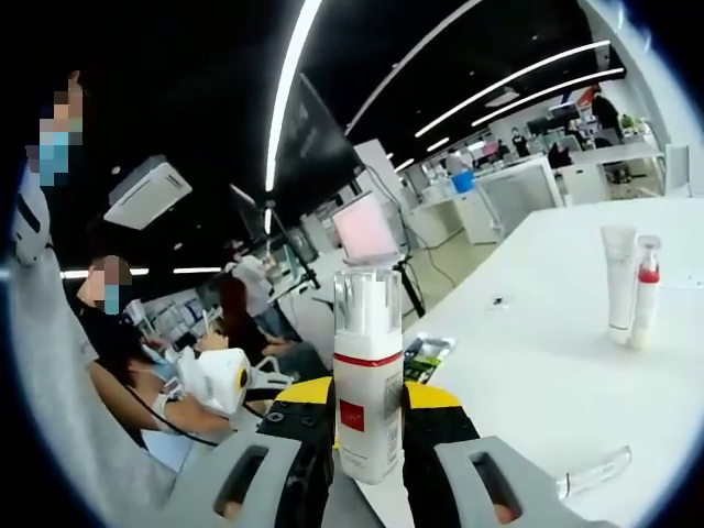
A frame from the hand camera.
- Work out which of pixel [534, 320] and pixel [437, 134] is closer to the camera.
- pixel [534, 320]
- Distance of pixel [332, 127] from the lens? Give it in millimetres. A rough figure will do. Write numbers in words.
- five hundred six millimetres
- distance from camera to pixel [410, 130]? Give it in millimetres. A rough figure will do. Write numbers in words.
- four thousand seven hundred four millimetres
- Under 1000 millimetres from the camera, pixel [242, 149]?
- no
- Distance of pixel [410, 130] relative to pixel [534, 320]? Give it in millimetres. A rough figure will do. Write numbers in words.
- five thousand six hundred seventy-five millimetres
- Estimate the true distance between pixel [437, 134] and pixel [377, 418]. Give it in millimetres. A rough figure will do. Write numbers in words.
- six thousand one hundred eighty-six millimetres
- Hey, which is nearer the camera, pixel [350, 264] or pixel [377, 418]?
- pixel [377, 418]
